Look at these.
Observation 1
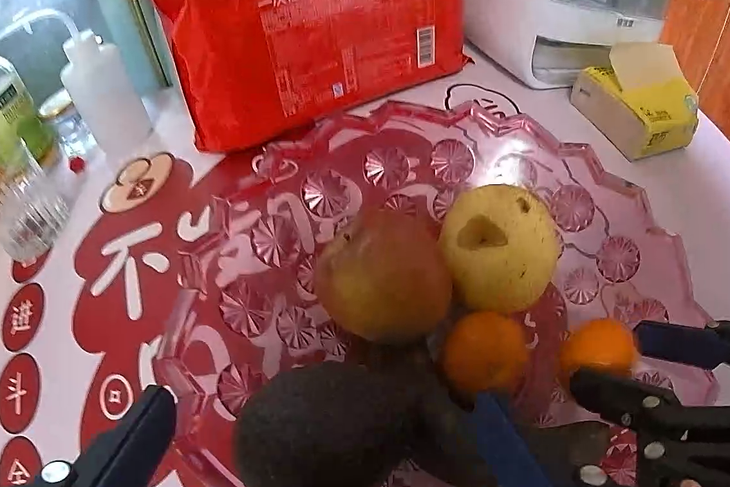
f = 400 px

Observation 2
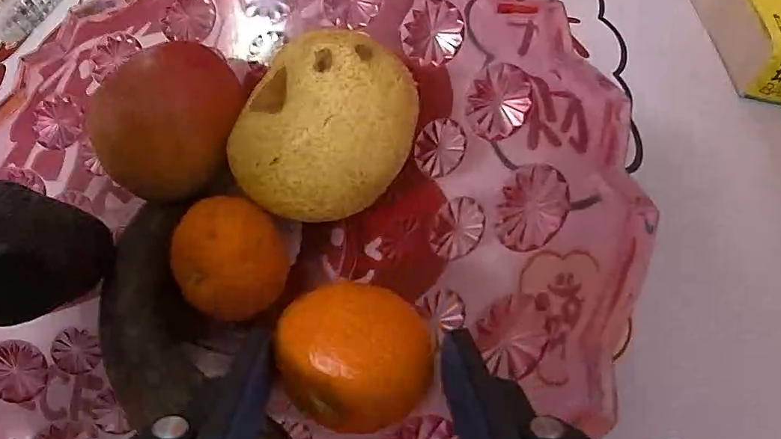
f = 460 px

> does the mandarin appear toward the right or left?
left
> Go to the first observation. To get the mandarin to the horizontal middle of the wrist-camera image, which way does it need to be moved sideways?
left
